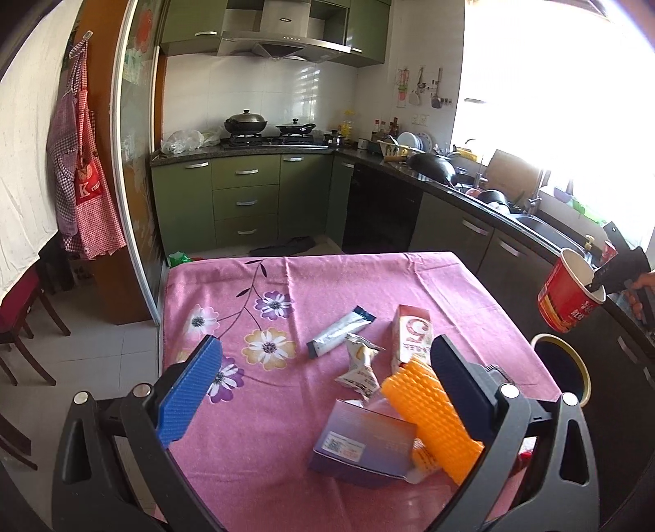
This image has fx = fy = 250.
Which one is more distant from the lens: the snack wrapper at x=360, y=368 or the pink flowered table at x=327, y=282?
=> the pink flowered table
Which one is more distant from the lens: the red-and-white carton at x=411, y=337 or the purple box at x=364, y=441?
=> the red-and-white carton
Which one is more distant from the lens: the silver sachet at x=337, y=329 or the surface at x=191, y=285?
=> the surface at x=191, y=285
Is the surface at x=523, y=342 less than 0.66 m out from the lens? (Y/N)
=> Y
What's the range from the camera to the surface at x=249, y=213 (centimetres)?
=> 166.2 cm
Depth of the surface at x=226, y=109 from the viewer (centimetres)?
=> 158.9 cm
